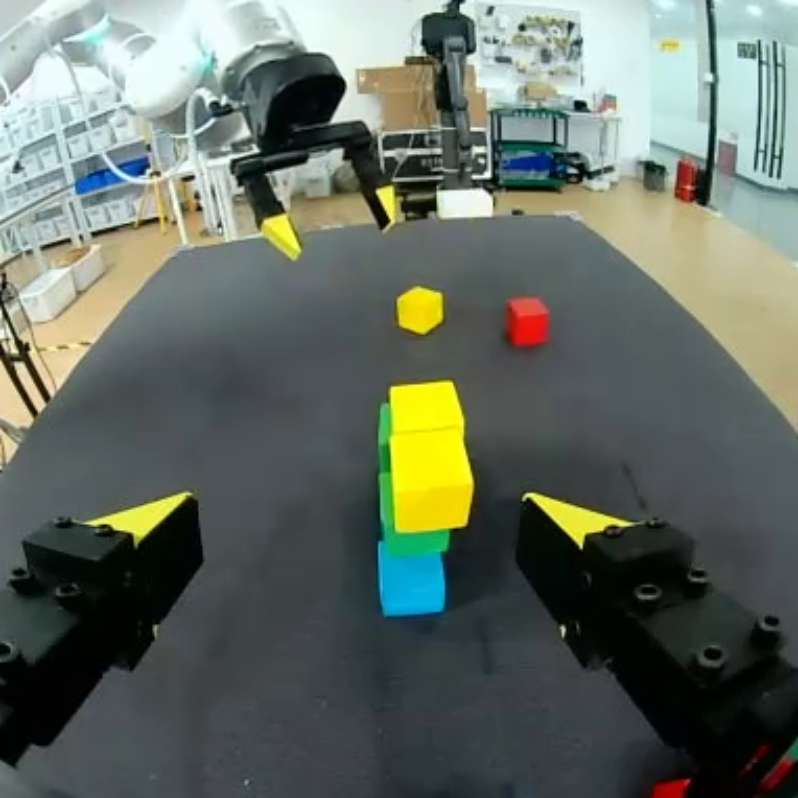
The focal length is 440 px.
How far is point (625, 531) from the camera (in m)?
0.068
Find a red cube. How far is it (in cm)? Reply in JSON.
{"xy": [525, 314], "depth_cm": 36.8}
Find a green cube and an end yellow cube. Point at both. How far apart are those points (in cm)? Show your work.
Green cube: at (400, 544), depth ~ 18.6 cm
End yellow cube: at (418, 404), depth ~ 19.4 cm
Offset in the image plane ~ 6.5 cm
Depth offset = 19.4 - 18.6 = 0.8 cm
Straight-line distance = sqrt(offset in the image plane**2 + depth offset**2) = sqrt(6.5**2 + 0.8**2) = 6.5 cm
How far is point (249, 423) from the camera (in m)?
0.323
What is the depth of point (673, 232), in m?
2.643
